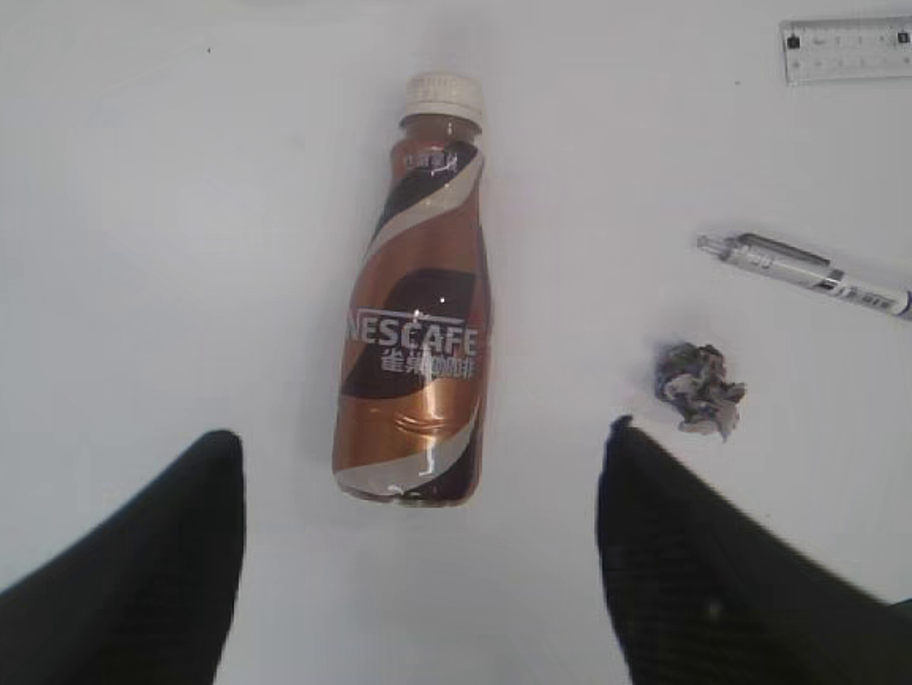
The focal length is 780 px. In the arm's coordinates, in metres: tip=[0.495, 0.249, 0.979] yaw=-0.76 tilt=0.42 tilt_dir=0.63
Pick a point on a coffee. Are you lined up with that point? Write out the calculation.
Coffee: pixel (419, 321)
Where the gripper would land: (378, 386)
Error right in the image ≈ 0.015 m
Error up in the image ≈ 0.024 m
Image right, in the arm's axes = (cos(yaw), sin(yaw)) = (cos(-0.76), sin(-0.76)) = (0.725, -0.689)
Image up, in the arm's axes = (-sin(yaw), cos(yaw)) = (0.689, 0.725)
Move = error right × image right + error up × image up = 0.015 × (0.725, -0.689) + 0.024 × (0.689, 0.725) = (0.027, 0.007) m
New position = tip + move = (0.495, 0.249) + (0.027, 0.007) = (0.522, 0.256) m
Length of the move = √(0.027² + 0.007²) = 0.028 m
Lined up (within 0.02 m)? 0.028 ≥ 0.02, so no
